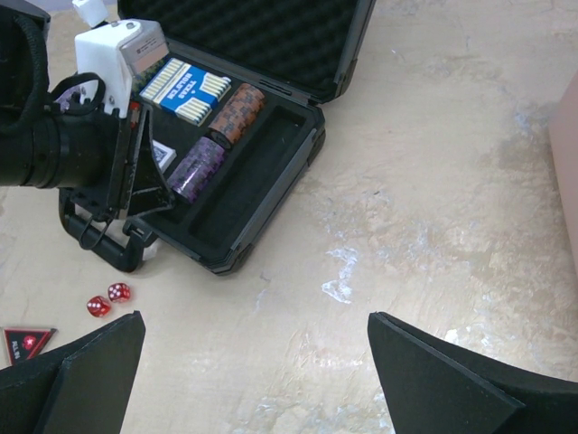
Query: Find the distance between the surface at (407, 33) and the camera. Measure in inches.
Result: 20.7in
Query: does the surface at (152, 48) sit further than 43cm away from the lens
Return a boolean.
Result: false
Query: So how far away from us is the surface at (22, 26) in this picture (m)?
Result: 0.207m
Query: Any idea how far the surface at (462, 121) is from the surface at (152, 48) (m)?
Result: 0.349m
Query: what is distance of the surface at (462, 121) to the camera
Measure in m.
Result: 0.465m
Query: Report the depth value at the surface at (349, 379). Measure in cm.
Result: 37.5cm
